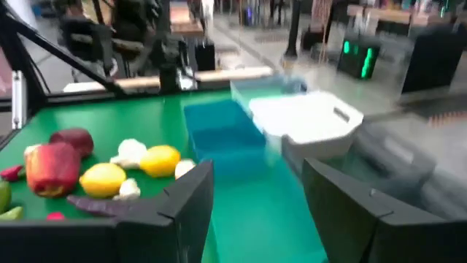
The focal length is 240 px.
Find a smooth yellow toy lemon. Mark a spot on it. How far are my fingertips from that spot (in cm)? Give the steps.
Where the fingertips would meet: at (256, 172), depth ≈ 10.9 cm
Smooth yellow toy lemon: at (159, 161), depth ≈ 40.7 cm
Ahead = object depth - fingertip depth = 40.7 - 10.9 = 29.8 cm
Right of the fingertips ≈ -13.7 cm
Down from the fingertips ≈ 3.2 cm
Distance = sqrt(ahead^2 + right^2 + down^2) = sqrt(29.8^2 + (-13.7)^2 + 3.2^2) = 33.0 cm
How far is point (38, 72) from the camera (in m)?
0.656
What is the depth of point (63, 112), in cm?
64.6
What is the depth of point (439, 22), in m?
2.873
